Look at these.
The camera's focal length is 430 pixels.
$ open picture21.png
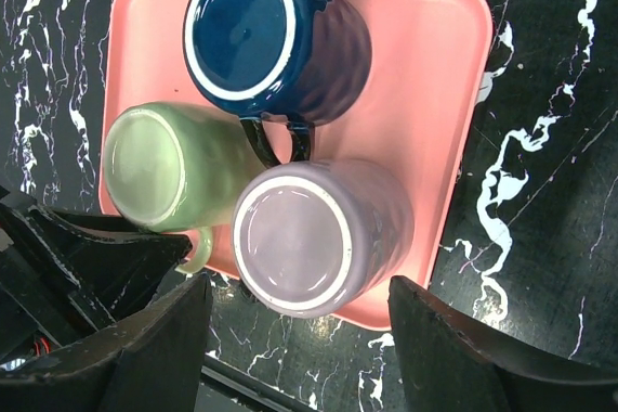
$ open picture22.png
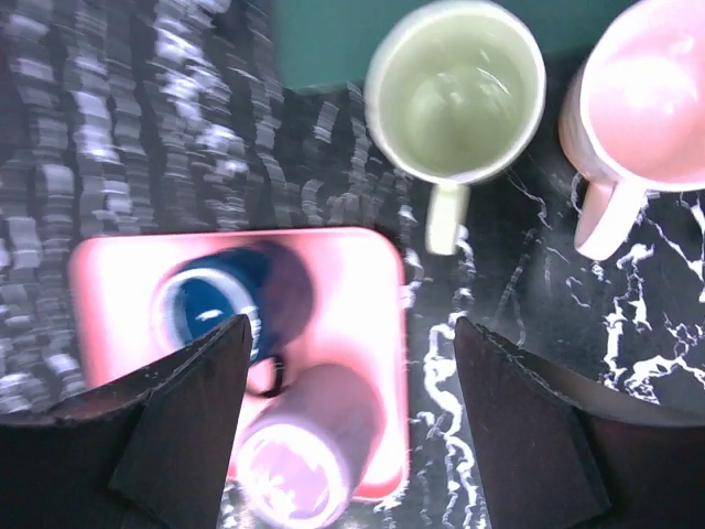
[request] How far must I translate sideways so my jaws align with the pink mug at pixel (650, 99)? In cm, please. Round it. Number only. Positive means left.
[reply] -18
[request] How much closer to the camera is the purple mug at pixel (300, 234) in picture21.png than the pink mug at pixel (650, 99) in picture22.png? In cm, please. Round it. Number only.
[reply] 4
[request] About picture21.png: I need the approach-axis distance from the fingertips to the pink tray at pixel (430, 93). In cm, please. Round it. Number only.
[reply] 15
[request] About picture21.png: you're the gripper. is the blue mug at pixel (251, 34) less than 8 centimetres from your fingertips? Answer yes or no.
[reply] No
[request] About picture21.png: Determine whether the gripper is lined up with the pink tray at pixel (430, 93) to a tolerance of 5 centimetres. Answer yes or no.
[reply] No
